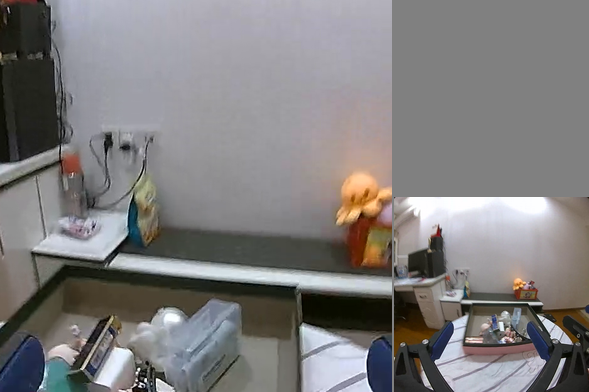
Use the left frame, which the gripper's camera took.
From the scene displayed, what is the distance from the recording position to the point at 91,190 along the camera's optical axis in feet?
4.959

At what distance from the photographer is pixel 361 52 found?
116.1 cm

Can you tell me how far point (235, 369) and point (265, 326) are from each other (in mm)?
69

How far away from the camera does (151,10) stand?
1.279m

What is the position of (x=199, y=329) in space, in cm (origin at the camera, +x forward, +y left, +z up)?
(31.3, -0.3, -11.2)

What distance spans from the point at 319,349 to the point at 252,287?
98mm

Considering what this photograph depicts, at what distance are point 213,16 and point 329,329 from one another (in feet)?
3.527

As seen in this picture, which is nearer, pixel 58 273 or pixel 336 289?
pixel 58 273

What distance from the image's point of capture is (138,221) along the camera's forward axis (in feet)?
4.300

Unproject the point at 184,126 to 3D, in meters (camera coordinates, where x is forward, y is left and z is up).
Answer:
(1.371, 0.039, 0.250)

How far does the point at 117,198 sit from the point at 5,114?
0.547m

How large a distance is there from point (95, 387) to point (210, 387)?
105mm

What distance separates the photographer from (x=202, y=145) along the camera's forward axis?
1379 millimetres

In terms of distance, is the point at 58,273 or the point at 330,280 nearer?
the point at 58,273

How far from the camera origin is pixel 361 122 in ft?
4.021

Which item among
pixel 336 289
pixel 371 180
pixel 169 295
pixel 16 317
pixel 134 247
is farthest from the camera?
pixel 134 247

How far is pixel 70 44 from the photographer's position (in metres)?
1.380

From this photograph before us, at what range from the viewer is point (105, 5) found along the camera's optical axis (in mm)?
1309

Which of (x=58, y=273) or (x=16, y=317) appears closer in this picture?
(x=16, y=317)

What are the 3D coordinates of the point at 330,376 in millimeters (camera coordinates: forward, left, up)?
(322, -127, -169)

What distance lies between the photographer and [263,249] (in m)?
1.289

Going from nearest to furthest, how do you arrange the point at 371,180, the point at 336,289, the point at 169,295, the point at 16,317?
the point at 16,317
the point at 169,295
the point at 336,289
the point at 371,180

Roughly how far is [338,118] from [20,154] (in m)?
1.086
